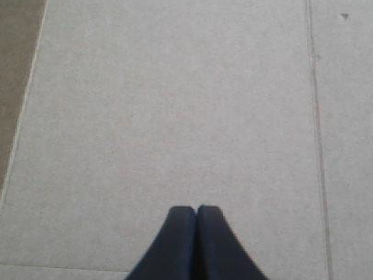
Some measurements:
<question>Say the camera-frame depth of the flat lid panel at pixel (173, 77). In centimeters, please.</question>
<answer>I'd say 31.6 cm.</answer>
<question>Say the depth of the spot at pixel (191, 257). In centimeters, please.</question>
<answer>I'd say 9.5 cm.</answer>
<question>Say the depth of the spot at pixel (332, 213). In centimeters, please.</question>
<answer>I'd say 26.7 cm.</answer>
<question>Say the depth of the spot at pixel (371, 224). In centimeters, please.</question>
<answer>I'd say 26.3 cm.</answer>
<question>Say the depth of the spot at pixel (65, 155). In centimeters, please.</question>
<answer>I'd say 30.3 cm.</answer>
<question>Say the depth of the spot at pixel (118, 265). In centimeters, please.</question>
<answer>I'd say 27.0 cm.</answer>
